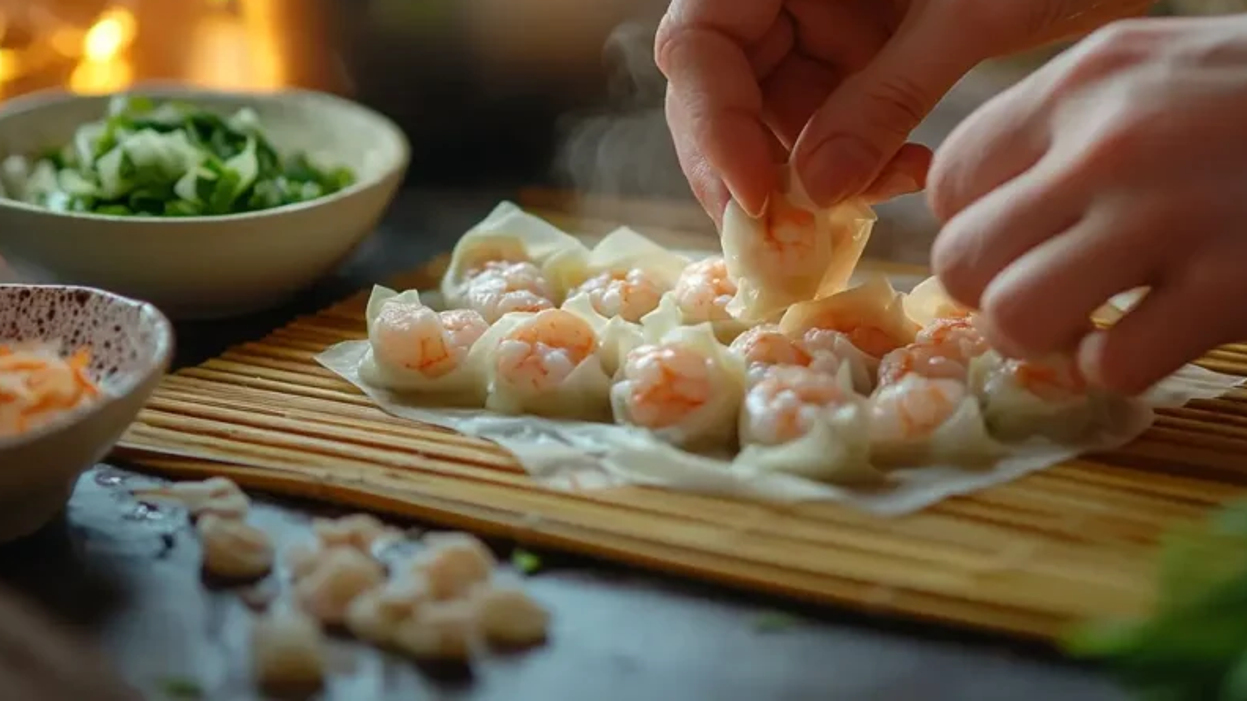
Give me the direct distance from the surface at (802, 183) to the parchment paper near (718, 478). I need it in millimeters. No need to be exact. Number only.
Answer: 96
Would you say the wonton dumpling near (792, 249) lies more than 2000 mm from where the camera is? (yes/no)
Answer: no
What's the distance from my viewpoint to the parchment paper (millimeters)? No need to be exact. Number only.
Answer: 689
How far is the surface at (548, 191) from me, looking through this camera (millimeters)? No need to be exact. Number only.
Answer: 927
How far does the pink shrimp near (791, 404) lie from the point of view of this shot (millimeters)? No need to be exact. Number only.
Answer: 701
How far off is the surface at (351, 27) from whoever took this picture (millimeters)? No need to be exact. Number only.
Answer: 922
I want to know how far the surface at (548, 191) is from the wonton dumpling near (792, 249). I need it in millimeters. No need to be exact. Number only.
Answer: 186
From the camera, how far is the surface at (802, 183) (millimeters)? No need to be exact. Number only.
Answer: 747
